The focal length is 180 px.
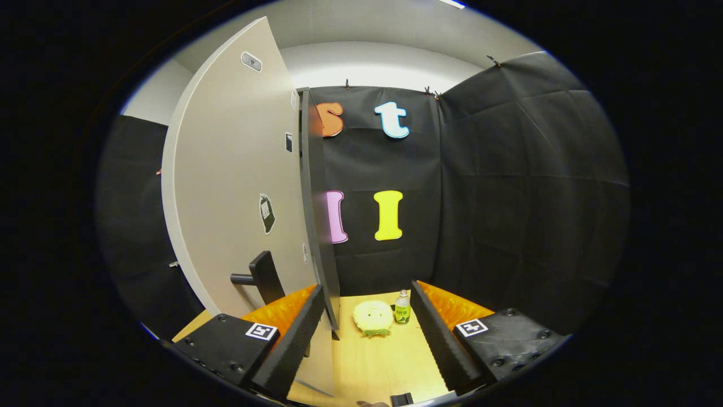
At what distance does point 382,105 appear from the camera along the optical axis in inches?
34.78

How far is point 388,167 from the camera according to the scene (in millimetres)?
963

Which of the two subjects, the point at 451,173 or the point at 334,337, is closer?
the point at 334,337

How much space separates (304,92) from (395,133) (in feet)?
2.188

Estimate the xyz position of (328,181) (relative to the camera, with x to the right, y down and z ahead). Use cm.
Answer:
(-19.4, -17.1, 92.0)

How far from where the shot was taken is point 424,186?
3.337 feet

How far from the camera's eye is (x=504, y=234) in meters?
0.656

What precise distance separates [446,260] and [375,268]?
0.443 metres

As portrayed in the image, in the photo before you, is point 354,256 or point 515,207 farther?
point 354,256

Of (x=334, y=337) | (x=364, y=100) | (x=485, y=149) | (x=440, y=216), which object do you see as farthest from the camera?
(x=440, y=216)

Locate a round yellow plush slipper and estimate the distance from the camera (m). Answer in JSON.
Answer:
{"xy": [372, 317], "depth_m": 0.587}

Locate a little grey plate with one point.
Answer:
[251, 61]

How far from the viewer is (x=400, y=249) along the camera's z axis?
3.486ft

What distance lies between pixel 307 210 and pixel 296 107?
0.941 feet

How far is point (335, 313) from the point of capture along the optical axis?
50.4 cm

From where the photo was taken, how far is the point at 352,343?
0.504 m

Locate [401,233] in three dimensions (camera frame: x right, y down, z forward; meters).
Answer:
(0.200, 0.150, 1.044)

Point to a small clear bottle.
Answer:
[401,308]

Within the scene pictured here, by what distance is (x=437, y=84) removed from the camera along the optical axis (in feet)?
2.981

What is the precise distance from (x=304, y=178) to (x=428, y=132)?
88.0 centimetres
